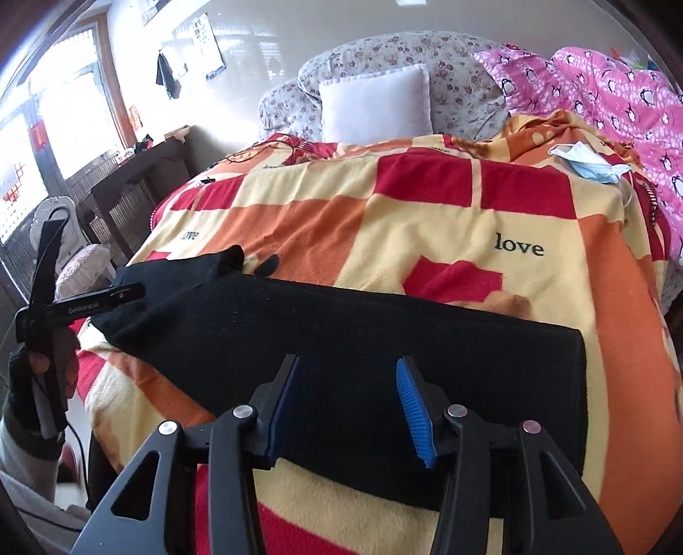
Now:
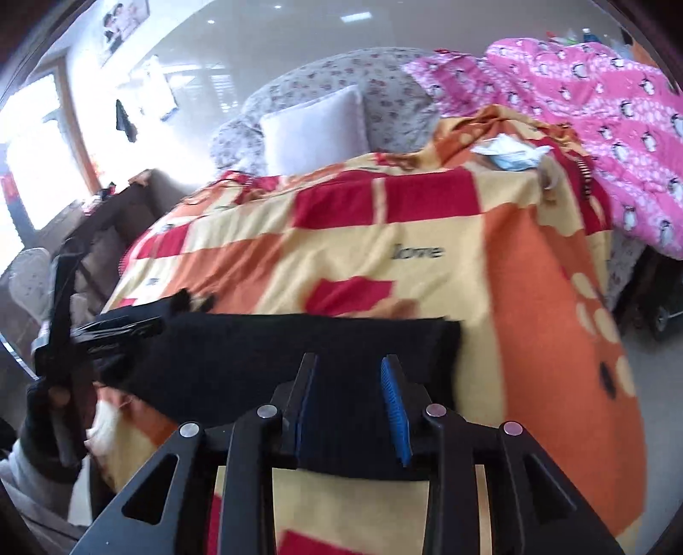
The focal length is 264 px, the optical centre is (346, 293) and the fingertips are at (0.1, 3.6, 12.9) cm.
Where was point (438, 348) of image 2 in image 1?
[580, 358]
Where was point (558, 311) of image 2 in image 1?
[649, 332]
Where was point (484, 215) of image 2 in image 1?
[580, 222]
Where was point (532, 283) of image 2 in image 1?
[627, 299]
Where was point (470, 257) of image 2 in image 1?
[575, 262]
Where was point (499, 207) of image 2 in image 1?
[593, 216]
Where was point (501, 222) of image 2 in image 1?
[596, 232]
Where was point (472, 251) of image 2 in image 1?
[576, 256]
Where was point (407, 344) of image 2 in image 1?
[550, 350]
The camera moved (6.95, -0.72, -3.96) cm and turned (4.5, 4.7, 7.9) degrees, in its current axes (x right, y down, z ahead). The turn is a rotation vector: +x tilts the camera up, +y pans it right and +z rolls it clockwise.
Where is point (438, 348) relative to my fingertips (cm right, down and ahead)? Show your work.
Same point in image 1: (580, 358)
Lens distortion: too large to triangulate
Depth ≈ 16.0 cm
Right of the camera ≈ 5.9 cm
Down from the camera ≈ 3.5 cm
Offset = (right, down, depth) - fingertips = (5.9, 3.5, 16.0) - (0.1, 3.6, 12.9) = (5.8, -0.1, 3.1) cm
Is that point where the fingertips would close? no
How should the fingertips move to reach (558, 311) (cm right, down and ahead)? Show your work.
Same point in image 1: (649, 332)
Lens distortion: too large to triangulate
Depth ≈ 15.4 cm
Right of the camera ≈ 16.4 cm
Down from the camera ≈ 1.4 cm
Offset = (right, down, depth) - fingertips = (16.4, 1.4, 15.4) - (0.1, 3.6, 12.9) = (16.3, -2.2, 2.5) cm
Is that point where the fingertips would close? no
